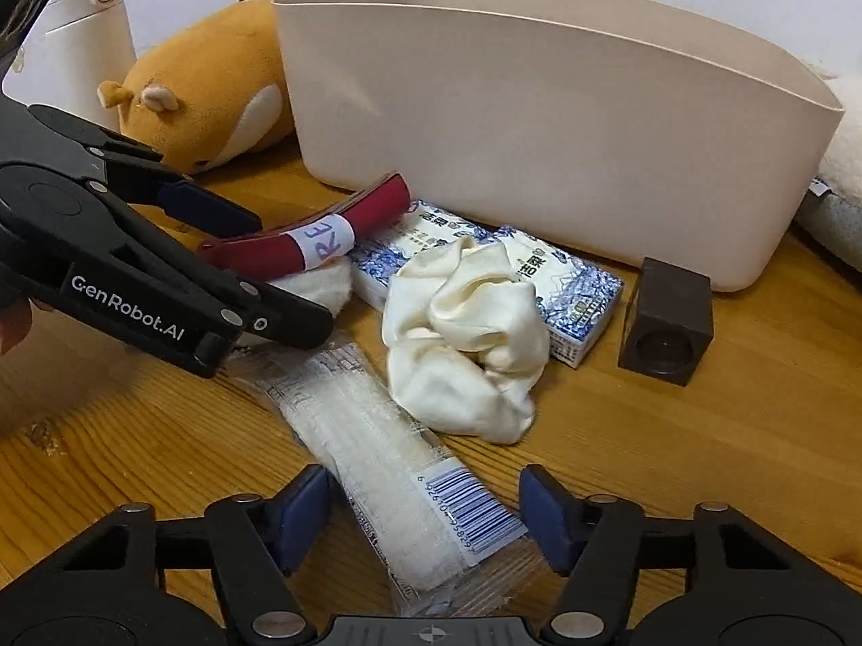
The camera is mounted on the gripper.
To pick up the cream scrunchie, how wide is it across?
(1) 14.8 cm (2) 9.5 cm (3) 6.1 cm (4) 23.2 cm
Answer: (3)
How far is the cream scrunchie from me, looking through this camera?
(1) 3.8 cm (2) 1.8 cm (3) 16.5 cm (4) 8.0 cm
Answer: (3)
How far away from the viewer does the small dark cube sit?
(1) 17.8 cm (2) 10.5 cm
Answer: (1)
